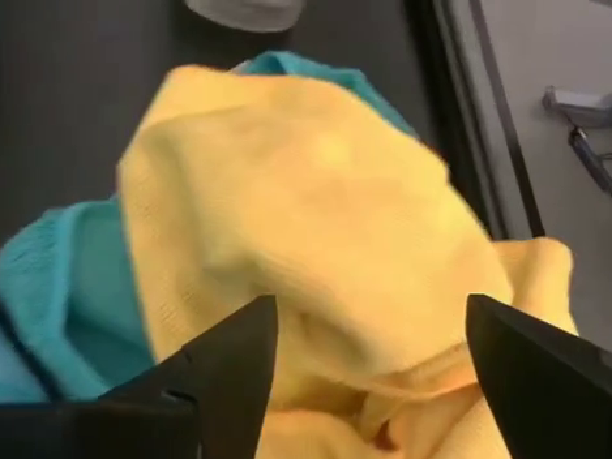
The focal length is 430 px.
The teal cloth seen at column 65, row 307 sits 10.5 centimetres from the gripper's fingertips.
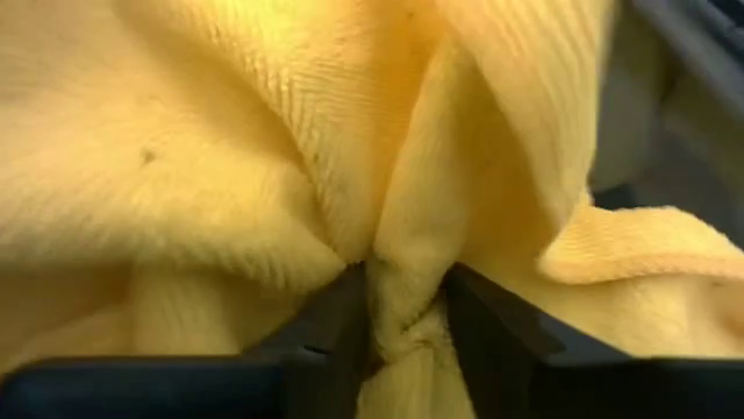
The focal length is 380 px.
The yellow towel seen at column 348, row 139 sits 4.2 centimetres from the gripper's fingertips.
